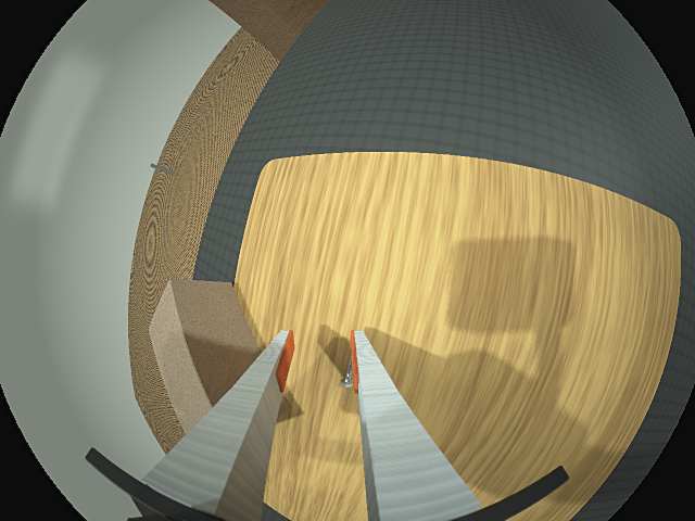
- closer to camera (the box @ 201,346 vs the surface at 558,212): the surface at 558,212
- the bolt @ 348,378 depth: 117 millimeters
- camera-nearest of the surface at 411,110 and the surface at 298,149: the surface at 411,110
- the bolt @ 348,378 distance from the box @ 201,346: 91 millimeters
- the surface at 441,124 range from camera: 114 millimeters
